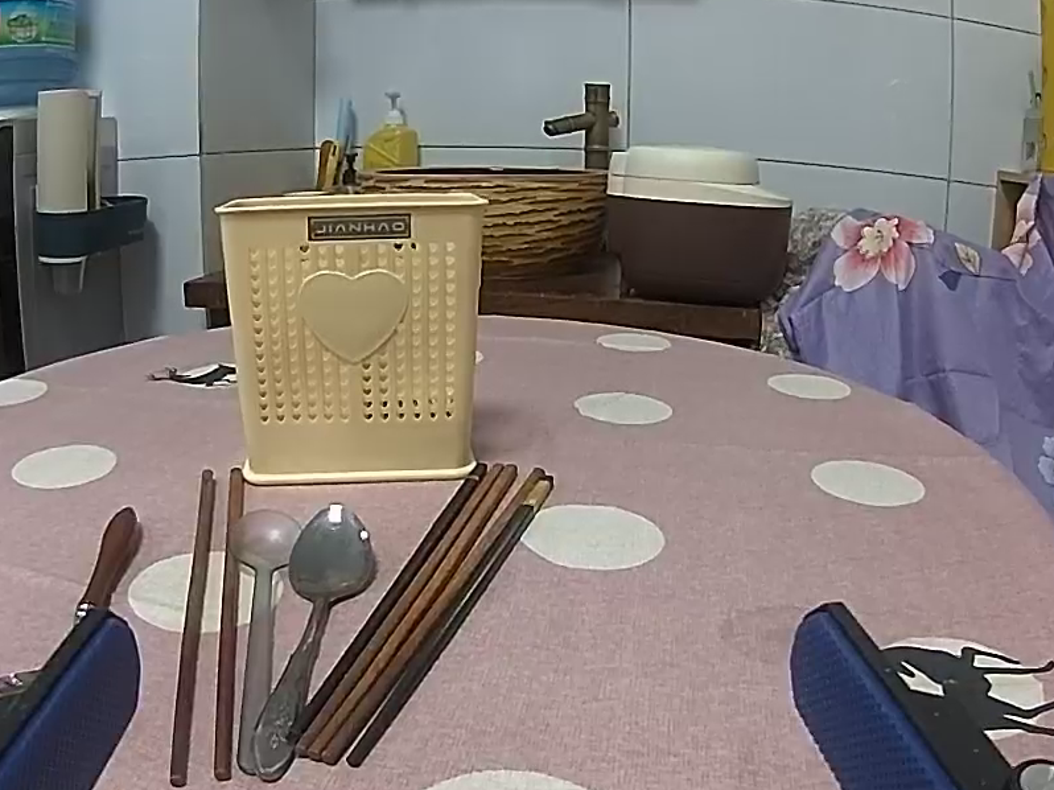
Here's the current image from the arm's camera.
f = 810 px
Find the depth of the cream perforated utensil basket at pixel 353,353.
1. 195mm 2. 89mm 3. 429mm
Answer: 3
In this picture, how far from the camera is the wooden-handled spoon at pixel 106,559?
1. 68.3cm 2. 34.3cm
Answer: 2
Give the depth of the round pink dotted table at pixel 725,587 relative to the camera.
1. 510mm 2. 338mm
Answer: 2
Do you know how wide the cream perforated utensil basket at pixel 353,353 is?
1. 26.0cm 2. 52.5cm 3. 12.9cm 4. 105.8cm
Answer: 3
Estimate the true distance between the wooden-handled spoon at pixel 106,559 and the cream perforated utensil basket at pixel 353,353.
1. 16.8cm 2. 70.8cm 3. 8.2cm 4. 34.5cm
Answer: 1
